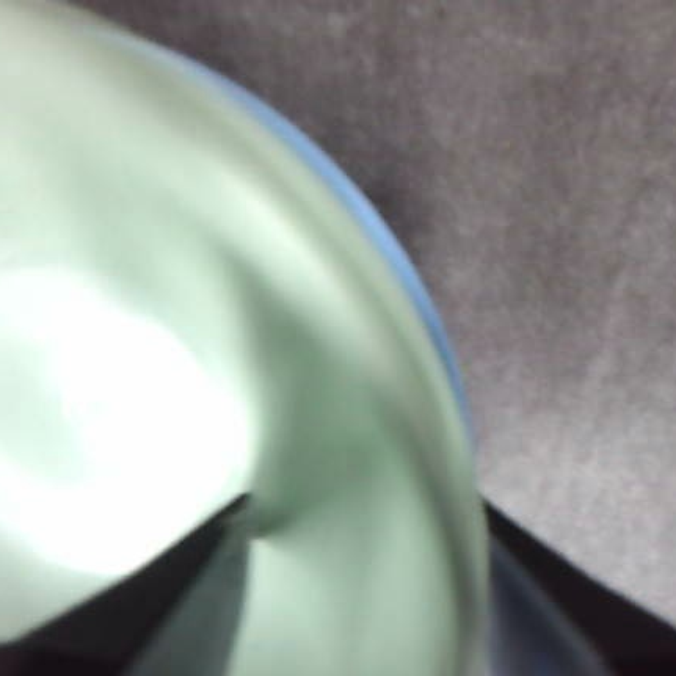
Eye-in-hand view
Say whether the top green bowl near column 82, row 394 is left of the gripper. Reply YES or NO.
YES
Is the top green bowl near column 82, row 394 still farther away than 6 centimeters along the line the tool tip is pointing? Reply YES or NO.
NO
